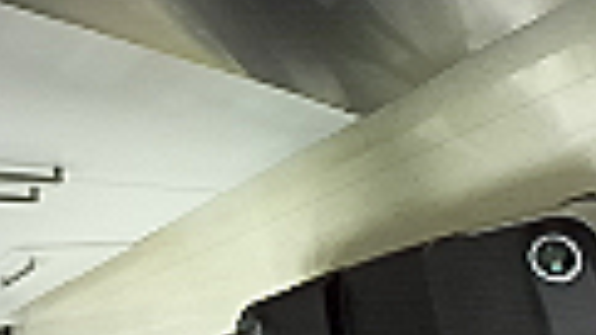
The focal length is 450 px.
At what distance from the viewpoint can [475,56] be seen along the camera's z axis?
87.3cm

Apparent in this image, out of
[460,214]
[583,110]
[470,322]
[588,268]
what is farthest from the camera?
[460,214]

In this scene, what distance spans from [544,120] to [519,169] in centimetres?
10.0

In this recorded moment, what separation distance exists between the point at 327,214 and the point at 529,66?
0.546 m

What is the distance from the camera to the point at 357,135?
1.042 meters

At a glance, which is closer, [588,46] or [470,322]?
[470,322]

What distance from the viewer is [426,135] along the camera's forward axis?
36.41 inches

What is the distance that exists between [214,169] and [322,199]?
0.268 metres

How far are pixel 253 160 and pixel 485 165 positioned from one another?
50.3cm

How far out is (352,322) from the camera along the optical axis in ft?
2.398

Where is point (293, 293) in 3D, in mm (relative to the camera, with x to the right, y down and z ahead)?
(-8, 221, 788)

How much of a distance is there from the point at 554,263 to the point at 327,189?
2.078 feet

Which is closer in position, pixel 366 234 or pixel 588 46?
pixel 588 46

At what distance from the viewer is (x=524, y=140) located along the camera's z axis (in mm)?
797

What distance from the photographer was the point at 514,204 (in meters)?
0.797

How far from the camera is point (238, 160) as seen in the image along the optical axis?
101.4 centimetres

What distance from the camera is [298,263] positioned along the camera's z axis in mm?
1125

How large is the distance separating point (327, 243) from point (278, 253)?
0.556 ft

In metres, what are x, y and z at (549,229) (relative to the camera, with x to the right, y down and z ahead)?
(0.297, 0.073, 0.509)

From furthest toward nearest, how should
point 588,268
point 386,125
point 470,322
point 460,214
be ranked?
point 386,125 → point 460,214 → point 470,322 → point 588,268

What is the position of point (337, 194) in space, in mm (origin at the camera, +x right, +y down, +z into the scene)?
(95, 65, 1065)

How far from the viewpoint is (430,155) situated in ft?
2.991

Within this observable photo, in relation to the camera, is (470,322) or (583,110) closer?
(470,322)
